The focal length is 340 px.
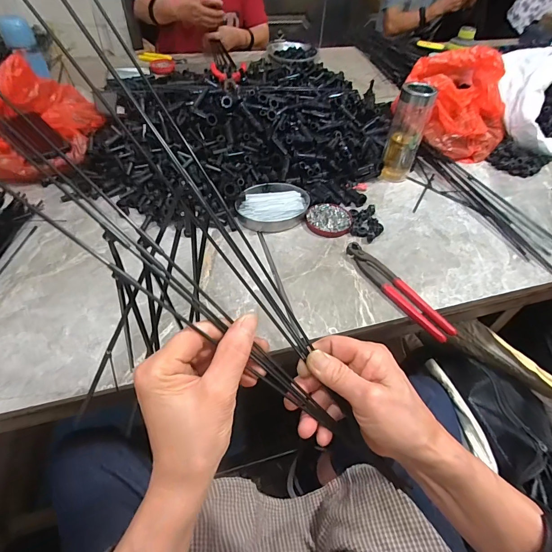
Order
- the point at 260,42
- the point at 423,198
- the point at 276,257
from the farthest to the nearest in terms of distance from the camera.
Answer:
1. the point at 260,42
2. the point at 423,198
3. the point at 276,257

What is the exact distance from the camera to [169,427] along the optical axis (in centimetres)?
21.8

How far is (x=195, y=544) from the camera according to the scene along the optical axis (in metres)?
0.425

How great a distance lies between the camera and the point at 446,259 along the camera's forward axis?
1.859 feet

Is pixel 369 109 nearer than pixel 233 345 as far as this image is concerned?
No

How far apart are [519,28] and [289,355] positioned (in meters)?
2.242

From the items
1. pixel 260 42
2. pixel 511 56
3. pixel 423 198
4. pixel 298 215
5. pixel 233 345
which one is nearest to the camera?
pixel 233 345

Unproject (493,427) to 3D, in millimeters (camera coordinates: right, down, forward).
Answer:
(360, 251, 561)

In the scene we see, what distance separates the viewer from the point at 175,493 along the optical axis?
214mm

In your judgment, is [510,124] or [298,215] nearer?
[298,215]

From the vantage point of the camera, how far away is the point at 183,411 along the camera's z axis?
219 mm

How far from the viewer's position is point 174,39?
1.309 metres

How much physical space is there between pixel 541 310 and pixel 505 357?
18.3 centimetres

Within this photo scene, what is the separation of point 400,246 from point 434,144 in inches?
13.84

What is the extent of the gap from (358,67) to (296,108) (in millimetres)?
577

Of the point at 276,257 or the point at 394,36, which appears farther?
the point at 394,36

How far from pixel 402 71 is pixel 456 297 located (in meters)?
0.835

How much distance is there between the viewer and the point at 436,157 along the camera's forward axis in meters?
0.742

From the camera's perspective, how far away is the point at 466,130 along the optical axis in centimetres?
74.9

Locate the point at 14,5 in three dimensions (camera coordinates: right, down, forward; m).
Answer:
(-0.991, -1.025, 1.287)

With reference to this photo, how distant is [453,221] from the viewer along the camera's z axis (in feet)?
2.087

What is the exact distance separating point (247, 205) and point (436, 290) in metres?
0.349

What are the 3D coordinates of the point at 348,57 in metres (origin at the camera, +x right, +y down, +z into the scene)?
(0.267, -0.809, 1.256)
